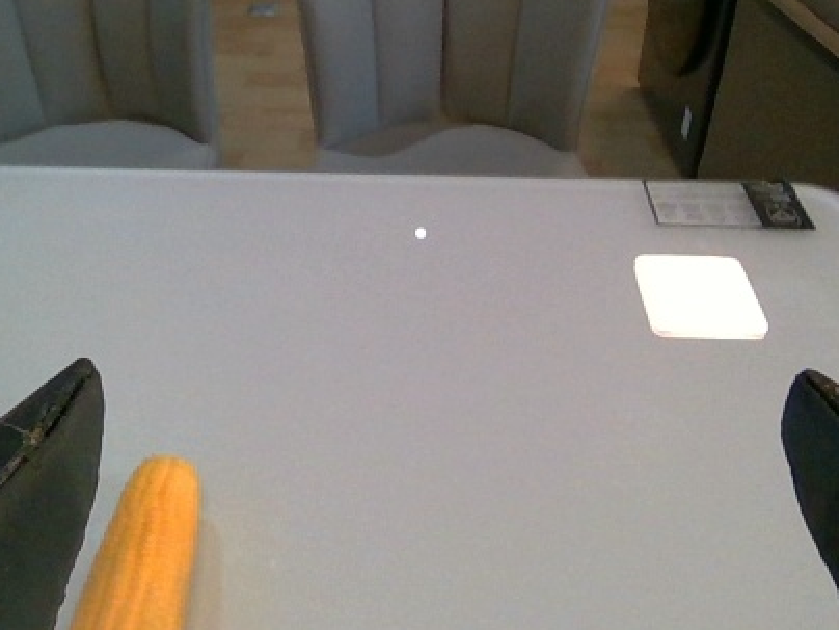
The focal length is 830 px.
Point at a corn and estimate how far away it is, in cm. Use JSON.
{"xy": [131, 579], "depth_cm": 38.7}
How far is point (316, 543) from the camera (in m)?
0.46
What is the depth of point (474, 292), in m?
0.66
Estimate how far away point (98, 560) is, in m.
0.41
